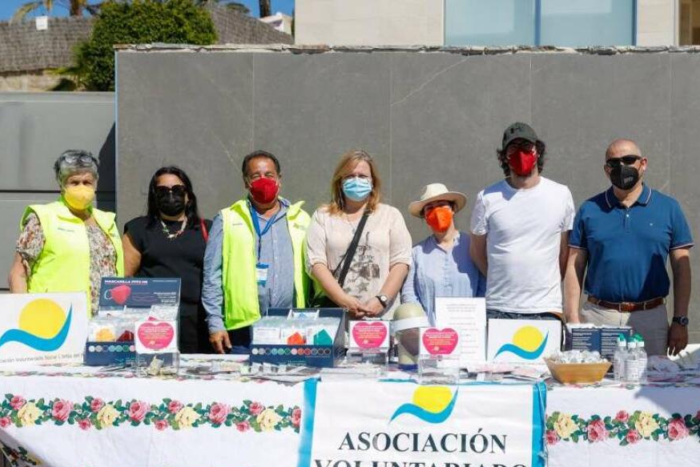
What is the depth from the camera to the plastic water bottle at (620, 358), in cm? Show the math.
Edge pixels: (621, 333), (618, 382)
True size across the view ≈ 21.0 cm
Size in pixels = √((621 − 618)² + (382 − 333)²) = 49 px
Focal length ≈ 880 px
Depth = focal length × true size ÷ size in pixels = 880 × 21.0 ÷ 49 = 377.1 cm
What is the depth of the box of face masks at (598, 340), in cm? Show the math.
Edge pixels: (565, 331), (630, 335)
True size across the view ≈ 29.7 cm
Size in pixels = √((630 − 565)² + (335 − 331)²) = 65 px
Depth = focal length × true size ÷ size in pixels = 880 × 29.7 ÷ 65 = 402.1 cm
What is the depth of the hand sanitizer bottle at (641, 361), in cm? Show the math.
Edge pixels: (637, 333), (642, 383)
True size across the view ≈ 21.5 cm
Size in pixels = √((642 − 637)² + (383 − 333)²) = 50 px
Depth = focal length × true size ÷ size in pixels = 880 × 21.5 ÷ 50 = 378.4 cm
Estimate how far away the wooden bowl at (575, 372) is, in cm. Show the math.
Edge pixels: (547, 365), (610, 365)
True size across the view ≈ 27.0 cm
Size in pixels = 610 − 547 = 63 px
Depth = focal length × true size ÷ size in pixels = 880 × 27.0 ÷ 63 = 377.1 cm
